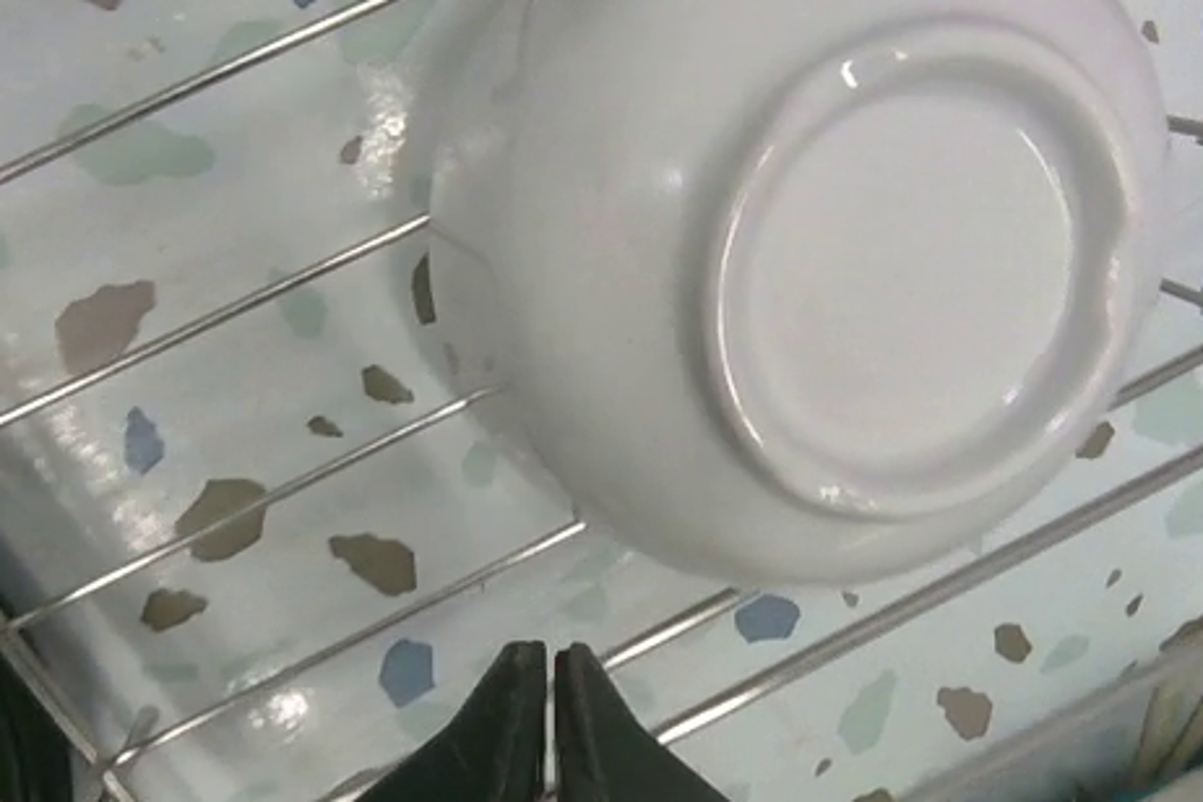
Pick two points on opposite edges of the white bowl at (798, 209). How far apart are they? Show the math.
True span ~ 10.9 cm
Edge pixels: (436, 240), (1160, 240)
Apparent span = 1160 - 436 = 724 px
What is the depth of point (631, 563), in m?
0.22
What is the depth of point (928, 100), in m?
0.12
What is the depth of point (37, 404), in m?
0.18
